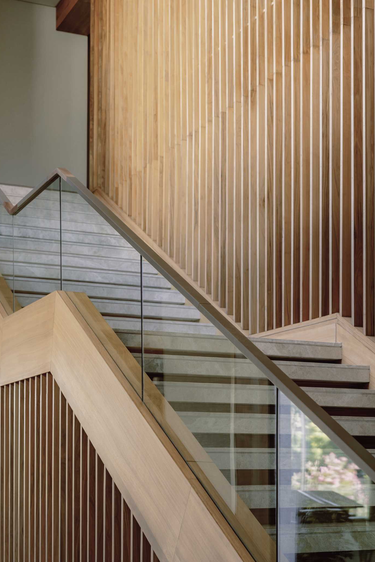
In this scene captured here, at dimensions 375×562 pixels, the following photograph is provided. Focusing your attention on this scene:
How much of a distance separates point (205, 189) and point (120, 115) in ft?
6.57

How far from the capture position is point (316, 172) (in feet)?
13.3

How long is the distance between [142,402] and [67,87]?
713 cm

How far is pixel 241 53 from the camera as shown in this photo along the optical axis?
4.79 m

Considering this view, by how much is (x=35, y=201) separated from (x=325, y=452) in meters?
2.47

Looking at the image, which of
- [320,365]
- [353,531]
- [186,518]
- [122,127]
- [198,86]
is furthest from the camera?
[122,127]

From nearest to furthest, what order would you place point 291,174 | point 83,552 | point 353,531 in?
point 353,531, point 83,552, point 291,174

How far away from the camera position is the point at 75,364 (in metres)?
2.97

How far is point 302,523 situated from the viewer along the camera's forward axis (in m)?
1.67

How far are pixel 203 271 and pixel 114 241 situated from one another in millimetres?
2255

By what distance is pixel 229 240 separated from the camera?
482 centimetres

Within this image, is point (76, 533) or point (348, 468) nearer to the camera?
point (348, 468)

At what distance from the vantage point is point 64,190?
11.1 ft

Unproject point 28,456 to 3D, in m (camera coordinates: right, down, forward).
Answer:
(-0.81, 0.89, 3.45)

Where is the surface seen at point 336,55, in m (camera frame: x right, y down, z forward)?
(0.85, -1.30, 3.94)

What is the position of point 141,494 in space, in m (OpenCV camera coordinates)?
(-0.17, 0.76, 2.42)

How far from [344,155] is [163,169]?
2228 mm

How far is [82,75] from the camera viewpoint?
8.96 m

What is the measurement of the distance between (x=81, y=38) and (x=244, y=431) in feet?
26.8

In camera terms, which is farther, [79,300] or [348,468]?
[79,300]

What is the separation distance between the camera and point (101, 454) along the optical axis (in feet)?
8.95

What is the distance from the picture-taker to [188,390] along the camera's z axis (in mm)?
2253

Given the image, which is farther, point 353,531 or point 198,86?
point 198,86
